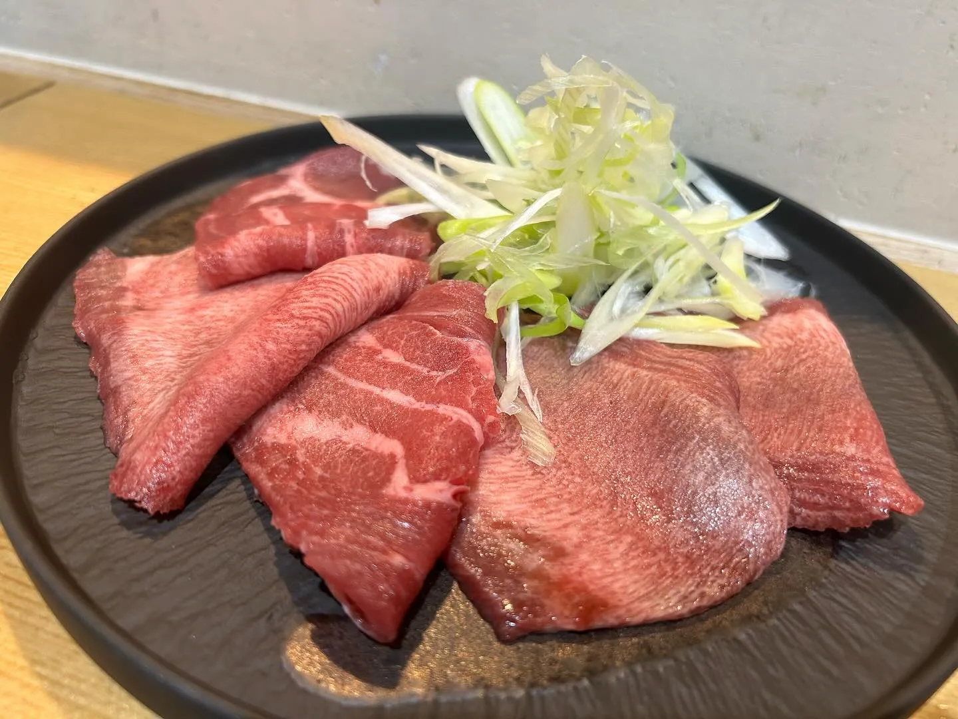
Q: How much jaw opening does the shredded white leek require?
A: About 74 millimeters
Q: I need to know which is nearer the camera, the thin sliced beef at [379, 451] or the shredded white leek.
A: The thin sliced beef
